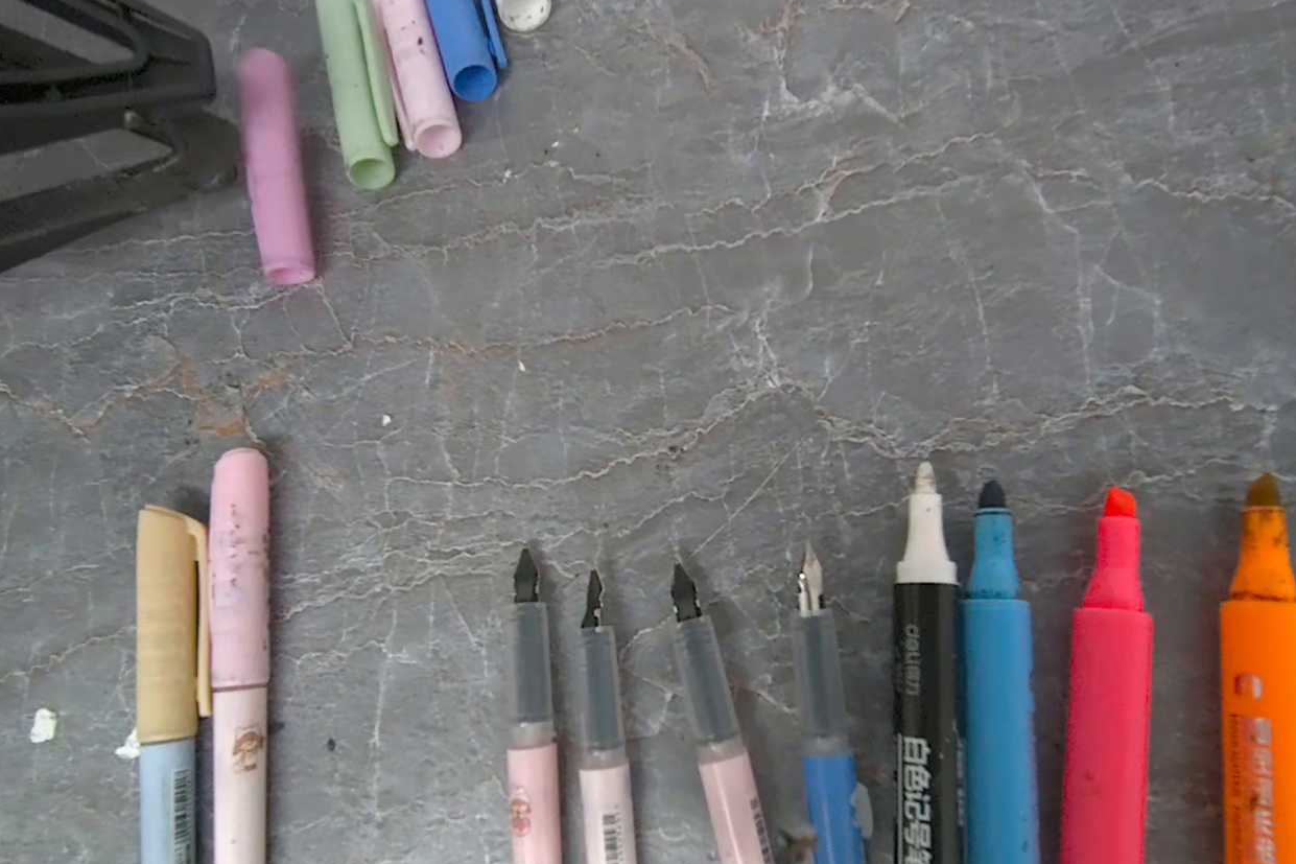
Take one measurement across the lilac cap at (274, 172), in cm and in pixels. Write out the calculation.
Physical size: about 7.2 cm
Edges: (258, 49), (290, 284)
Size in the image = sqrt((290 - 258)^2 + (284 - 49)^2) = 237 px
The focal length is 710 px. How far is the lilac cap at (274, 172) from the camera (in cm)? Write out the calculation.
Distance = focal length * physical size / size in the image = 710 * 7.2 / 237 = 21.6 cm
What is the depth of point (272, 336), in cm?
20.3
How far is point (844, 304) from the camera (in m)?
0.181
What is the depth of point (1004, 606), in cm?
15.3
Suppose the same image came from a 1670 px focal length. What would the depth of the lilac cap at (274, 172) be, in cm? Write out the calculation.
Distance = focal length * physical size / size in the image = 1670 * 7.2 / 237 = 50.7 cm
